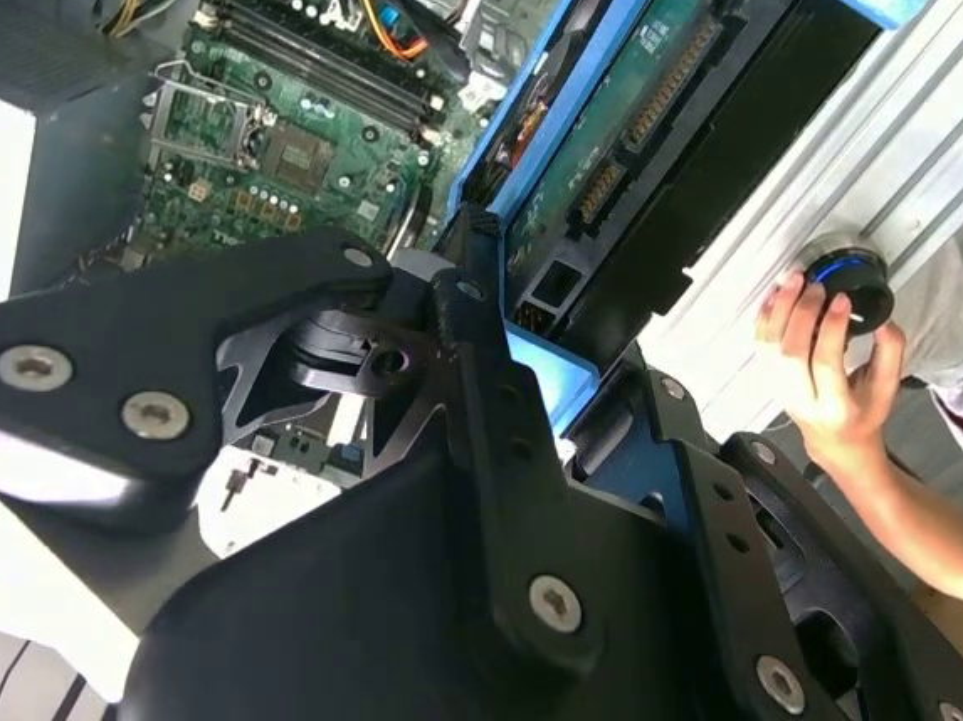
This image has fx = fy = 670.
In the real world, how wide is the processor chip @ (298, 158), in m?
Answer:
0.041
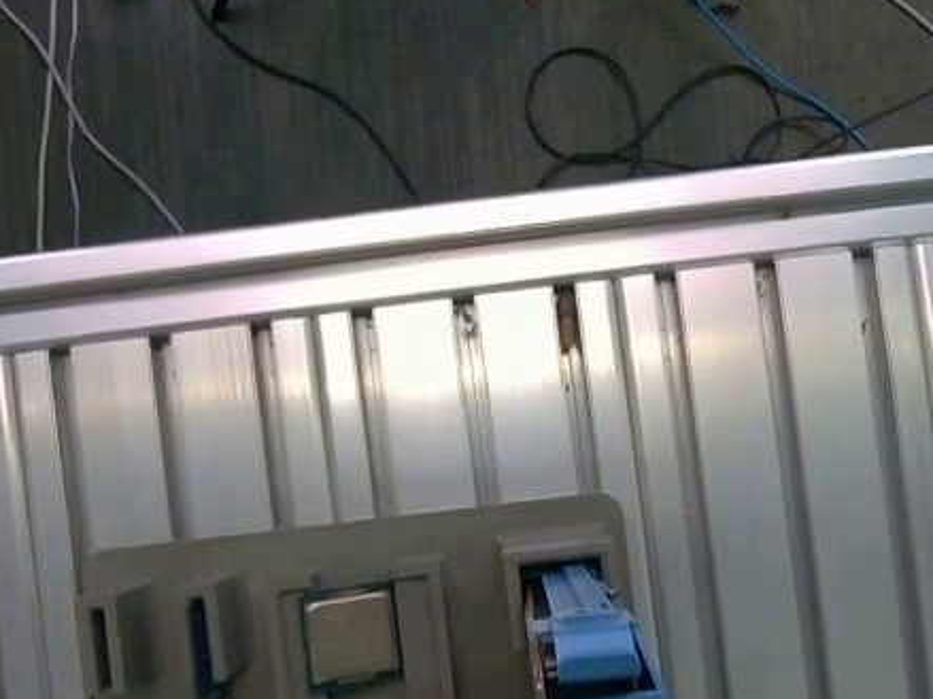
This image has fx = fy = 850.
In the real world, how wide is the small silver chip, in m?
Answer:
0.031
